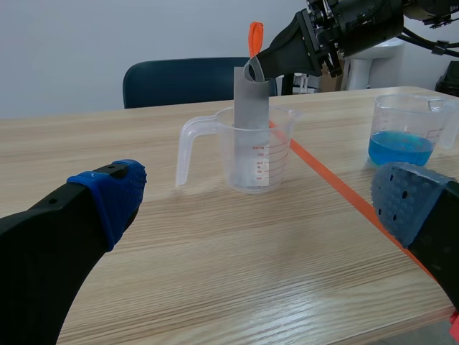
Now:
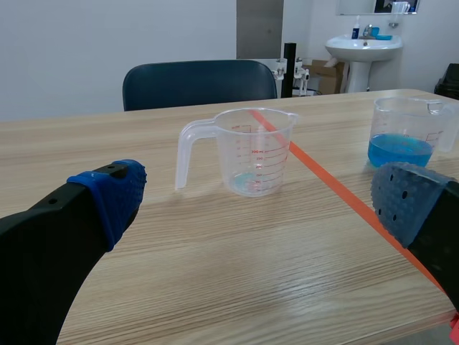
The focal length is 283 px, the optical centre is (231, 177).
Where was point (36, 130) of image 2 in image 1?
[36, 127]
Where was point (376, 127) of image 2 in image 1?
[377, 124]
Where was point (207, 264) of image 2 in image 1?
[208, 261]
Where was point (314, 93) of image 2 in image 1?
[314, 91]
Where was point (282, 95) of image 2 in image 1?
[282, 93]
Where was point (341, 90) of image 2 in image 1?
[342, 88]
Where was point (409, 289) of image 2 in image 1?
[409, 285]
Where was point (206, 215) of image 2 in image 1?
[207, 212]
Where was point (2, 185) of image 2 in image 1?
[3, 182]
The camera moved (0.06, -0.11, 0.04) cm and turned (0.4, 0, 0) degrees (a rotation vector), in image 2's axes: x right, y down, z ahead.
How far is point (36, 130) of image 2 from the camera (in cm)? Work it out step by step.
Match in image 1: (36, 127)
Lens distortion: small
Corrected for the turn = (36, 127) rotated by (-0.4, 0, 0) degrees = (36, 129)
Disparity in y = 129 − 130 = -1 px, too small to triangulate
Depth by eye ≈ 54.4 cm
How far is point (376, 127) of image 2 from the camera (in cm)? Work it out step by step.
Match in image 1: (377, 124)
Lens distortion: small
Corrected for the turn = (377, 124) rotated by (-0.4, 0, 0) degrees = (377, 126)
Disparity in x = 377 − 376 = 1 px, too small to triangulate
Depth by eye ≈ 37.7 cm
